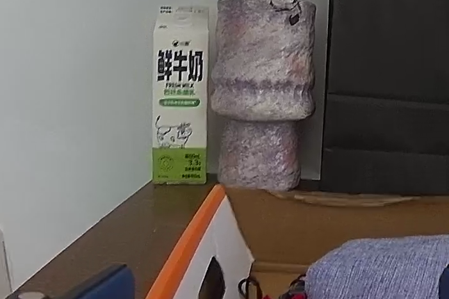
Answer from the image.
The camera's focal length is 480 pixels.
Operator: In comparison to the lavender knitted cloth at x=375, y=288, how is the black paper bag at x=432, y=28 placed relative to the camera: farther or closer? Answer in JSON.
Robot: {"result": "farther"}
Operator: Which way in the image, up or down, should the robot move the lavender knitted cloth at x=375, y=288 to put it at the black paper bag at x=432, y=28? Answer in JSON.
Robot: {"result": "up"}
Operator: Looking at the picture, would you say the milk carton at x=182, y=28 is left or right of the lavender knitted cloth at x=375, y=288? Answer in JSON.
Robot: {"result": "left"}
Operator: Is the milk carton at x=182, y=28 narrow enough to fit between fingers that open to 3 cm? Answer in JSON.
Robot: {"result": false}
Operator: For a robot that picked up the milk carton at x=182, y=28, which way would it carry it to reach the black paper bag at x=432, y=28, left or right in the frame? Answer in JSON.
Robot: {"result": "right"}
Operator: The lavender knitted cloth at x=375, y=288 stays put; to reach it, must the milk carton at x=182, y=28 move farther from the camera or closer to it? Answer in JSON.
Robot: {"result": "closer"}
